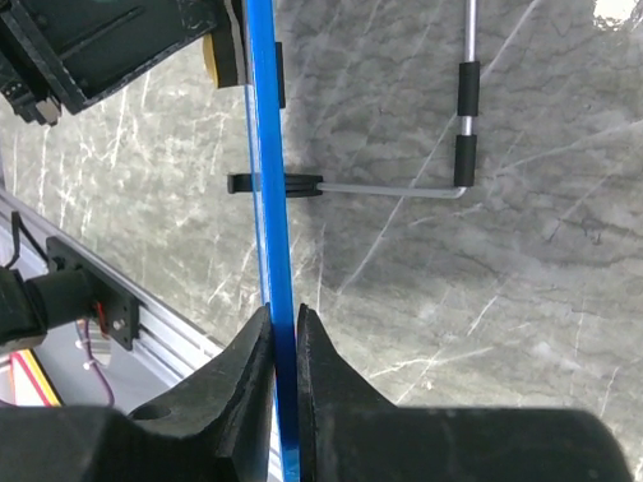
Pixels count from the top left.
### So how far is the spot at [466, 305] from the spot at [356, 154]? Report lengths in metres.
0.110 m

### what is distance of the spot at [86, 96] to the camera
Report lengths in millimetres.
230 mm

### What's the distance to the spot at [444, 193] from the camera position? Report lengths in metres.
0.278 m

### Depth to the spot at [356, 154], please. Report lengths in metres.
0.309 m

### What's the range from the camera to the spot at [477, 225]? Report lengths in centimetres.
27.0 cm

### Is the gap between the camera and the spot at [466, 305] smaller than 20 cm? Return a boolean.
false

